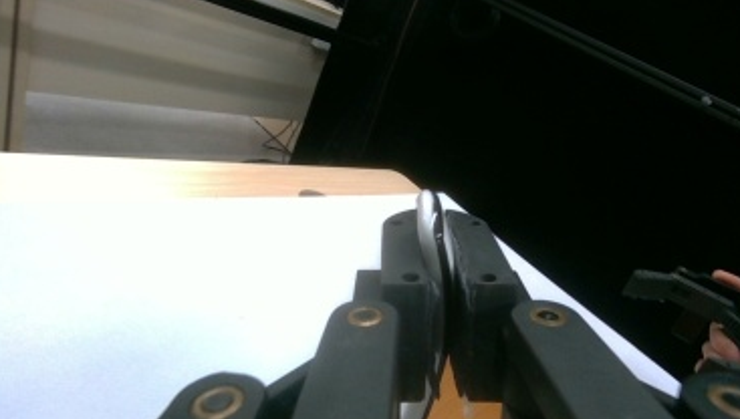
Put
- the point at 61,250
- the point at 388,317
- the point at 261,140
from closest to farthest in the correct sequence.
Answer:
1. the point at 388,317
2. the point at 61,250
3. the point at 261,140

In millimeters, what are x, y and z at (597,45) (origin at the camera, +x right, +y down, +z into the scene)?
(612, -441, 1151)

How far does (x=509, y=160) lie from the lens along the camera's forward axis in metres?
1.324

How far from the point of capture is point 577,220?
120.3 centimetres

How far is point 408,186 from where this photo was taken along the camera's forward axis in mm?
725

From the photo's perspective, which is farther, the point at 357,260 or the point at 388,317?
the point at 357,260

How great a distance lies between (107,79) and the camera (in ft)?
4.411

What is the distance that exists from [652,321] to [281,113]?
1.523 m

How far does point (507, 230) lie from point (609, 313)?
36.5 centimetres

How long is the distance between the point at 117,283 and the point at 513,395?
0.292m

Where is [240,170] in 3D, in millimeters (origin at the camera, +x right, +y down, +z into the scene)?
(-153, -47, 532)

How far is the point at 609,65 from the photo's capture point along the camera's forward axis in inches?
44.70

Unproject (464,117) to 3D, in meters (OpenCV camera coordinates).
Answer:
(0.308, -0.296, 1.411)

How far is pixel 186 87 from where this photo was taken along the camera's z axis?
1.525m

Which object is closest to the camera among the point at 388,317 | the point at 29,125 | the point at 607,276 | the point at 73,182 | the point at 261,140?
the point at 388,317

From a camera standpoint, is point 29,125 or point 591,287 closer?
point 591,287

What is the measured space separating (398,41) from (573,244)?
826mm

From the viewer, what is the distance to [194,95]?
1565 mm

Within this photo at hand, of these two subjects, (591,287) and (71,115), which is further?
(71,115)

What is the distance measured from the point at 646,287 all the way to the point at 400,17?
1208 mm

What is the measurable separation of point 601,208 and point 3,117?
1.635 m

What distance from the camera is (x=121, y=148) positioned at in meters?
1.505

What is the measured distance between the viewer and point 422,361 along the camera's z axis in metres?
0.077
